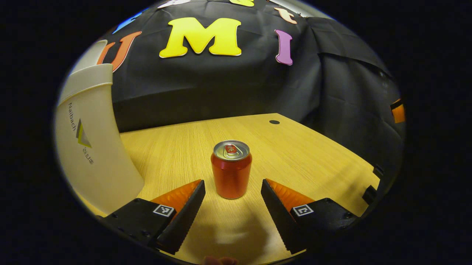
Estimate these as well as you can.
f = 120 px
The true width of the pop can near (x=231, y=169) is 55 millimeters.
The desk near (x=313, y=158) has a depth from the camera of 296 millimeters.
The image puts the pop can near (x=231, y=169) at a depth of 151 millimeters.
